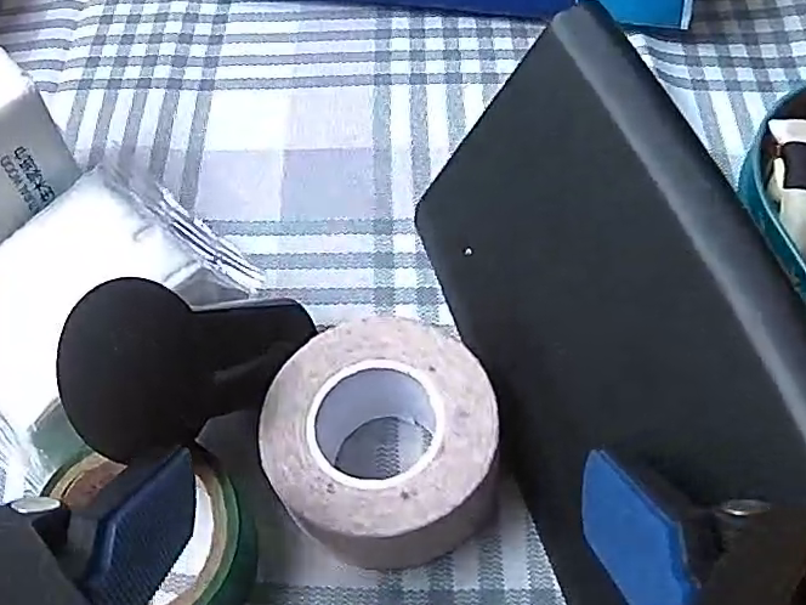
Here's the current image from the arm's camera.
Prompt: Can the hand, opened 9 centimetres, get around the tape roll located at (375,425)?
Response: yes

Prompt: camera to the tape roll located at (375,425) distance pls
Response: approx. 0.199 metres

